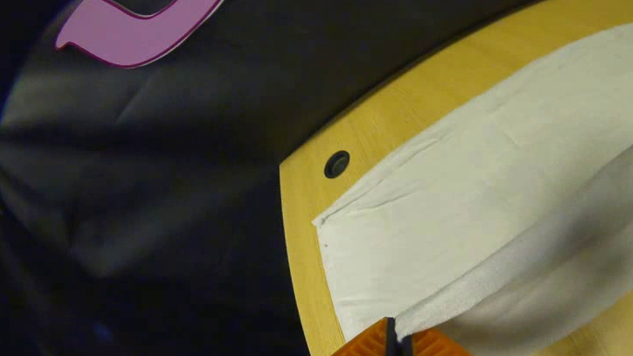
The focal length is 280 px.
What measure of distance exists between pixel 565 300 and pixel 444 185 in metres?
0.153

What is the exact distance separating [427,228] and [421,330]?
0.129 m

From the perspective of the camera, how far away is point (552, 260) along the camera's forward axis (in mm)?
112

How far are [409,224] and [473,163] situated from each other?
0.086 metres

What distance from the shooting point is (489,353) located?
119 mm

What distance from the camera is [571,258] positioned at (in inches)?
4.23

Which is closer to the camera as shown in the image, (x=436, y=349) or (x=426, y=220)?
(x=436, y=349)

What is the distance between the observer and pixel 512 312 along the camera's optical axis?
0.117 m

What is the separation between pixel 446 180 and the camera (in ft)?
0.750

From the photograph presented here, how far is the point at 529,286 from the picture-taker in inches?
4.55

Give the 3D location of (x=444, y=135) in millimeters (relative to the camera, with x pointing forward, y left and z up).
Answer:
(258, -127, 53)

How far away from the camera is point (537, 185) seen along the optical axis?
0.529ft

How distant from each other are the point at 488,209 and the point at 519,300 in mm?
90

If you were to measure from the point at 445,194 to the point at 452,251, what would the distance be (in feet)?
0.195

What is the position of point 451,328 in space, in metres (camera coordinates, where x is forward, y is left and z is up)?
(0.123, -0.072, -0.099)

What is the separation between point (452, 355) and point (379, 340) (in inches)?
1.33

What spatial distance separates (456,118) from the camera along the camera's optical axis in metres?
0.257

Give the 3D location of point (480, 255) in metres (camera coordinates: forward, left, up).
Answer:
(0.171, -0.119, -0.065)

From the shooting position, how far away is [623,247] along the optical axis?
0.087m
